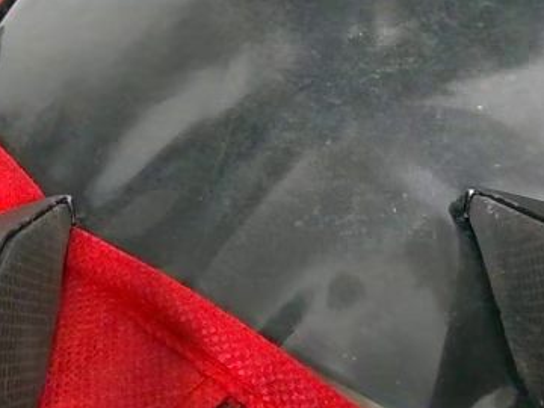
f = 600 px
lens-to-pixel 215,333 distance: 9.1 centimetres
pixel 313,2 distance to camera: 12.4 centimetres
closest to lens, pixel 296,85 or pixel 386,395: pixel 386,395
